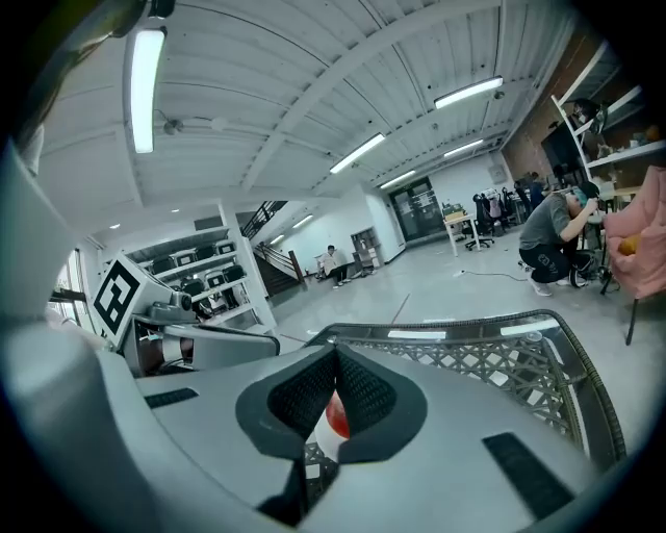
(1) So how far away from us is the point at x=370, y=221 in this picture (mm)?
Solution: About 4558 mm.
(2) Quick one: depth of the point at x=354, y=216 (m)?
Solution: About 4.725 m.
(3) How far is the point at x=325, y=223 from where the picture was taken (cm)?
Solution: About 510.8 cm.
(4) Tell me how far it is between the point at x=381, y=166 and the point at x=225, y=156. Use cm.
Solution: About 408.7 cm.
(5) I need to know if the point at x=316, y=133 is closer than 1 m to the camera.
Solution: Nope.
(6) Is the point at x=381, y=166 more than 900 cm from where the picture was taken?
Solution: Nope.
